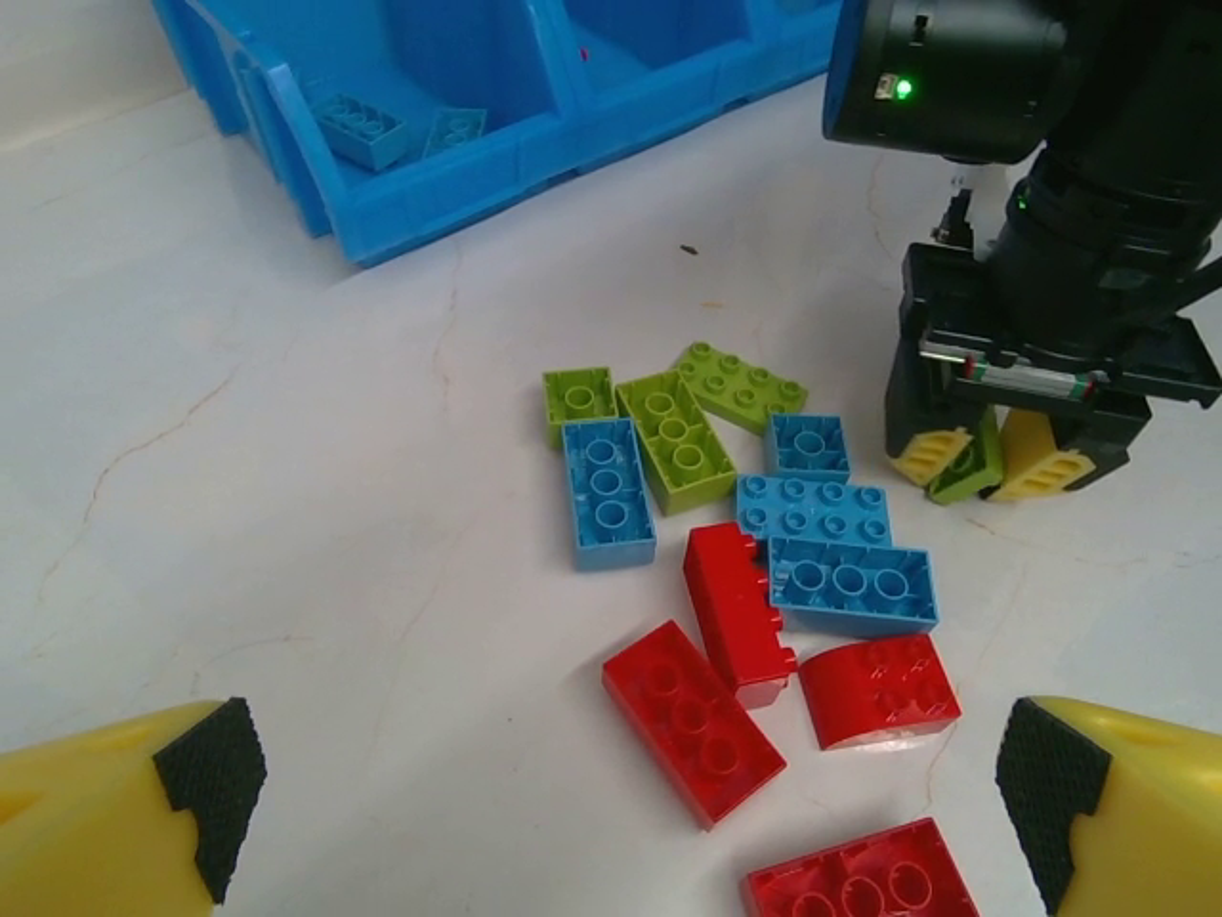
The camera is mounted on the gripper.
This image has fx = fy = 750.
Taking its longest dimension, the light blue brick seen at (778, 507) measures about 62 mm.
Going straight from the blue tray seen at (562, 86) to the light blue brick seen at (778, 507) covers 265 mm.
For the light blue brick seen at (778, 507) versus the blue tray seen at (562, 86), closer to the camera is the light blue brick.
